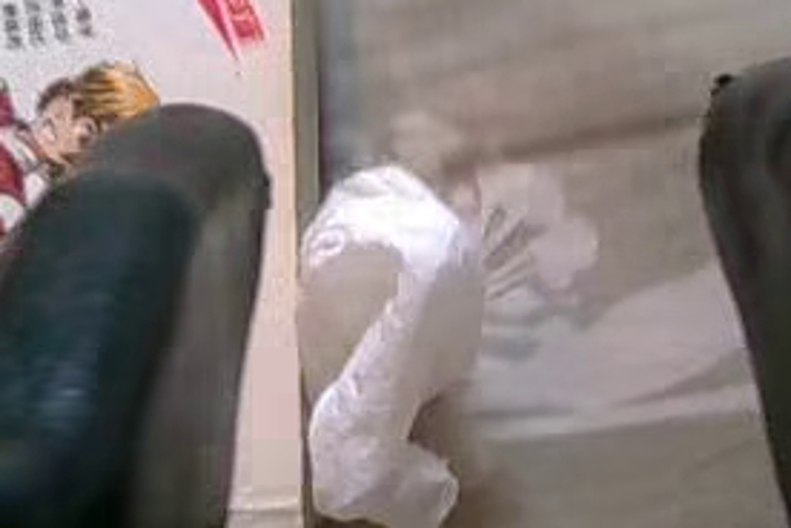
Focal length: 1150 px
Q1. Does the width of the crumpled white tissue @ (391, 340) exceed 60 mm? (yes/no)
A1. No.

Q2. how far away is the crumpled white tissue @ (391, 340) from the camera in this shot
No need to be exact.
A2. Approx. 15 cm.

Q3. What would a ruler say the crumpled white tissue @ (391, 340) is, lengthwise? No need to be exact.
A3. Approx. 5 cm.

